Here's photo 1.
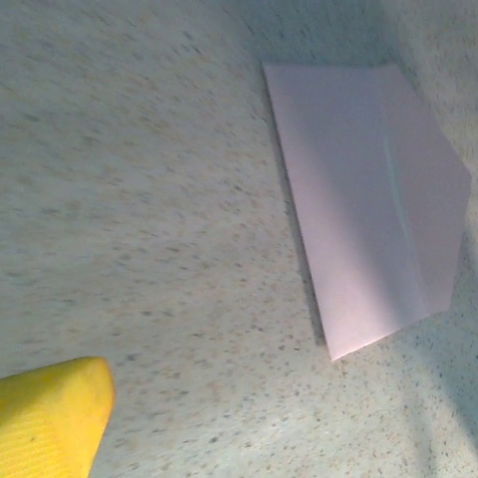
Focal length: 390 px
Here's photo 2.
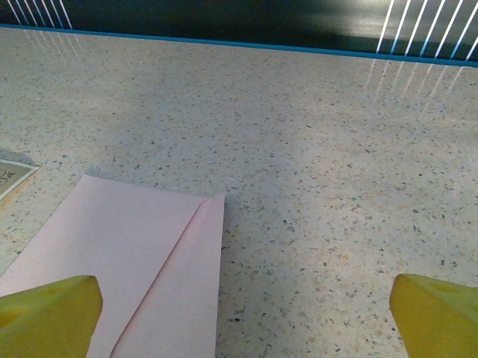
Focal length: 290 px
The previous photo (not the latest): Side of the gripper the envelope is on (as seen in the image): right
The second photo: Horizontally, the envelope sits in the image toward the left.
